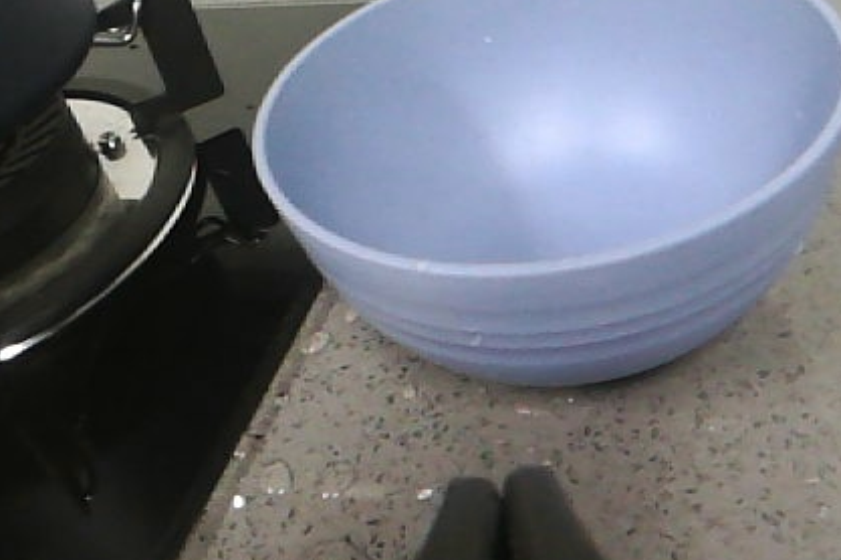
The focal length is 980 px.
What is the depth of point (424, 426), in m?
0.265
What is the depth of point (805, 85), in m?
0.257
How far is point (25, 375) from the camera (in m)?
0.298
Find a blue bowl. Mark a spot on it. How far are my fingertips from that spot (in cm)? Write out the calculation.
Where the fingertips would meet: pixel (511, 547), depth ~ 11.7 cm
Blue bowl: pixel (549, 160), depth ~ 31.5 cm
Ahead = object depth - fingertip depth = 31.5 - 11.7 = 19.8 cm
Right of the fingertips ~ 1.3 cm
Down from the fingertips ~ -7.0 cm
Distance = sqrt(ahead**2 + right**2 + down**2) = sqrt(19.8**2 + 1.3**2 + (-7.0)**2) = 21.0 cm
